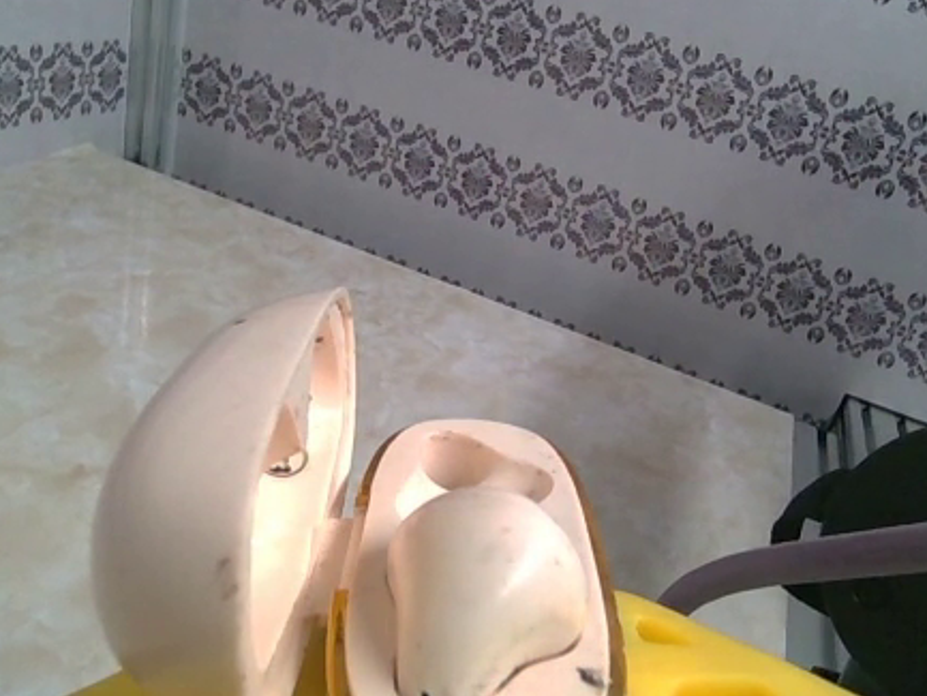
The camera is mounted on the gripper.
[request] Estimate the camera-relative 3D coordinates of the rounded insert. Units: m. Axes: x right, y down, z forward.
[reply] [0.001, 0.018, 0.059]
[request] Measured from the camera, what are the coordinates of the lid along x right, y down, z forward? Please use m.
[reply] [-0.017, 0.012, 0.059]
